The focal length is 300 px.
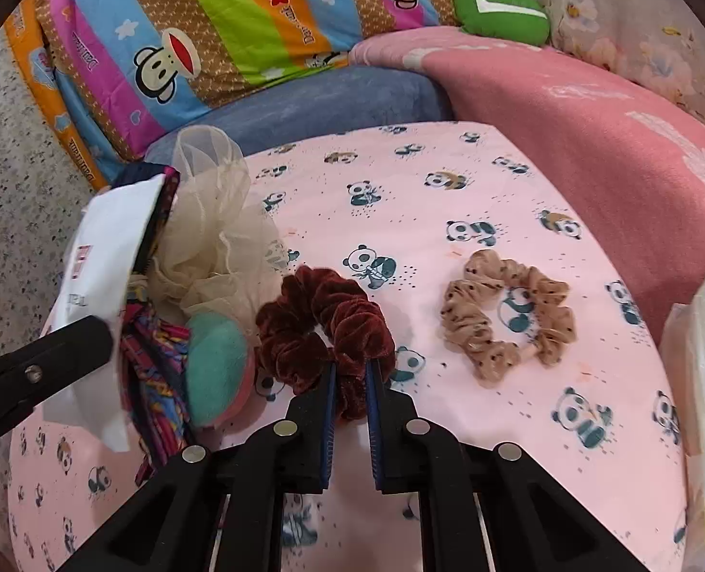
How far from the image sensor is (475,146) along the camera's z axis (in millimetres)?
271

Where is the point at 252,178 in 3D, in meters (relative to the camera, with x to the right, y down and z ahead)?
(-0.110, -0.120, 0.302)

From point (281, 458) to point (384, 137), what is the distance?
1.091 ft

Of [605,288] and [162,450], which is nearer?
[162,450]

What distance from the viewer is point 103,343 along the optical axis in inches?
3.12

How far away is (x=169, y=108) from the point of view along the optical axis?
608mm

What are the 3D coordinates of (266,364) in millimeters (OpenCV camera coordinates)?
(-40, 36, 130)

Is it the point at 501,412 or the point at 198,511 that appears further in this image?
the point at 501,412

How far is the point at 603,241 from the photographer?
0.29 meters

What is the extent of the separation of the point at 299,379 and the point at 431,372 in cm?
6.4

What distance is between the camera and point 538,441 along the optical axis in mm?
103

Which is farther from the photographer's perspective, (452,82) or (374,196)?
(452,82)

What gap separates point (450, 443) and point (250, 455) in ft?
0.17

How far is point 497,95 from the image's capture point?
37.0 cm

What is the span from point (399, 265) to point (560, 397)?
0.400 ft

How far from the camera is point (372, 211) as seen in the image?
0.22 meters

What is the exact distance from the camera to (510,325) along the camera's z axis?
14.3 centimetres

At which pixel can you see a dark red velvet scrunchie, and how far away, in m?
(324, 311), 0.138 m
